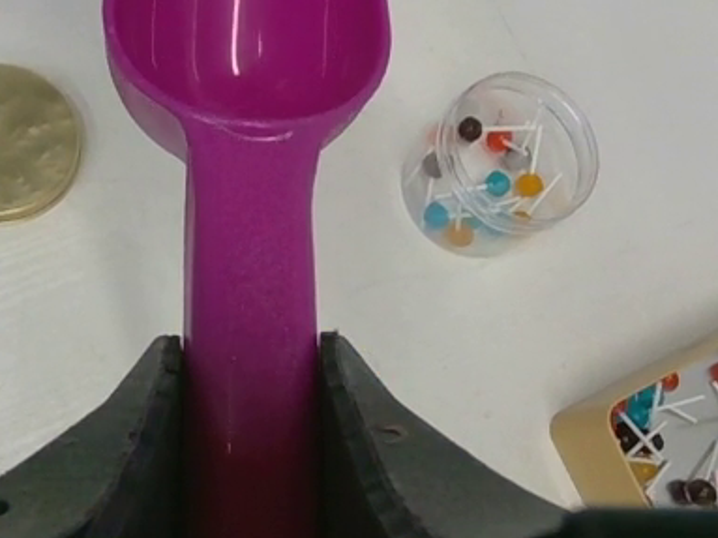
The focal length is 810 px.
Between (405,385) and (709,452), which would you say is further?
(709,452)

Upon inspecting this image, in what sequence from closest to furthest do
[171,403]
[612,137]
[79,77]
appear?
[171,403], [79,77], [612,137]

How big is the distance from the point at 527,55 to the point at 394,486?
0.468 m

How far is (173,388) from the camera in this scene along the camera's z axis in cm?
11.4

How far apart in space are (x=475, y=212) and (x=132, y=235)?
17.5 cm

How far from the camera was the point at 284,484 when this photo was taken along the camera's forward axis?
124 millimetres

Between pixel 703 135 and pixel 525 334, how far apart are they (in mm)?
193

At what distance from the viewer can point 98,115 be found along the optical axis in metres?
0.412

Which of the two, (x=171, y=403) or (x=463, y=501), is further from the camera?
(x=171, y=403)

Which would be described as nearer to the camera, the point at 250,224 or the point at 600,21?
the point at 250,224

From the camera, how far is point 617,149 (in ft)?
1.686

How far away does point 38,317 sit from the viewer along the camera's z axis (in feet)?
1.224

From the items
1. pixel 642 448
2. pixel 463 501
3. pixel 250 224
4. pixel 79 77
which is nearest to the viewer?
pixel 463 501

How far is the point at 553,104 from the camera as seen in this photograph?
432mm

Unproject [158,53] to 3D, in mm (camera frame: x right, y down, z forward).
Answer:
(-37, -39, 143)

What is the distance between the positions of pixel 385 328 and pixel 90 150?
179 millimetres

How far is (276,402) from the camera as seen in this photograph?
12.6cm

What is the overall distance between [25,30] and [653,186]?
1.237ft

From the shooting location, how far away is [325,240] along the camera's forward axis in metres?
0.433

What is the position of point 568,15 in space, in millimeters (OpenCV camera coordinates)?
(132, -162, 533)

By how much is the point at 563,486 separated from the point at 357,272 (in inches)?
6.07

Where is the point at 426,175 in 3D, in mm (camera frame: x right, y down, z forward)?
(35, -51, 443)

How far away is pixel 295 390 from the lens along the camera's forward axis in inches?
5.02
